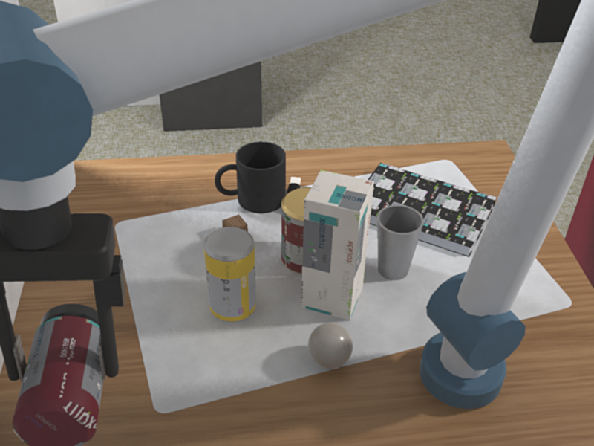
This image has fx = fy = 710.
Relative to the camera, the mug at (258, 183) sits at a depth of 1.122 m.
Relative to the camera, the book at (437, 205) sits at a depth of 1.153 m.
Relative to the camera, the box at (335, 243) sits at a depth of 0.906 m.
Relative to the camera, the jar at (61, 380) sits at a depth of 0.553 m.
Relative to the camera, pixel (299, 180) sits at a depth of 1.207 m.
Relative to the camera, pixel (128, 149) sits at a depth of 2.918 m.
